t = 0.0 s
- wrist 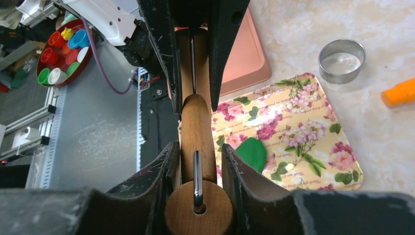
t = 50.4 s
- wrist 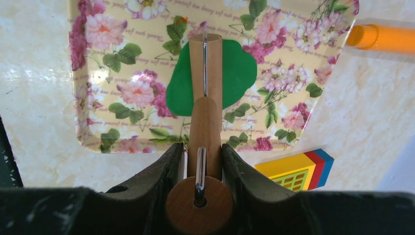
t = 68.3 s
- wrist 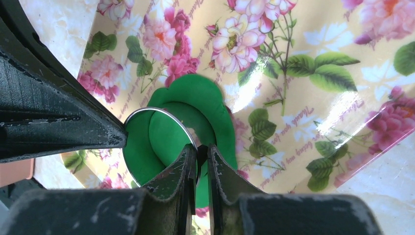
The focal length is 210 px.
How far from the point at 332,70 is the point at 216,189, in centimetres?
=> 10.0 centimetres
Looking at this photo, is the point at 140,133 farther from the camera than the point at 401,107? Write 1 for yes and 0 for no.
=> 1
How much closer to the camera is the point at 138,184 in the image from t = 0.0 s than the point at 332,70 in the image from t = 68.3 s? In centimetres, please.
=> 4.3 centimetres
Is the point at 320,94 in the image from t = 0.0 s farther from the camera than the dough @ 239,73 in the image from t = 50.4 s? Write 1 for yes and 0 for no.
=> 1
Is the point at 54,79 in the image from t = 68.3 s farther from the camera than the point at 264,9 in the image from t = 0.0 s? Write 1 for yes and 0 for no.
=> 0
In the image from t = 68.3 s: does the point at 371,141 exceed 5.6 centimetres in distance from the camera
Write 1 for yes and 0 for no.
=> 1
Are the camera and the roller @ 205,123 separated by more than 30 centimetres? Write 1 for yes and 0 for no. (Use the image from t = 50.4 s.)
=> 0
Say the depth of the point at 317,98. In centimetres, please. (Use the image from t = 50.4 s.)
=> 30.5 centimetres
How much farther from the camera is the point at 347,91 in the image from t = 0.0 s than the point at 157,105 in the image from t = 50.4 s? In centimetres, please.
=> 12.4 centimetres
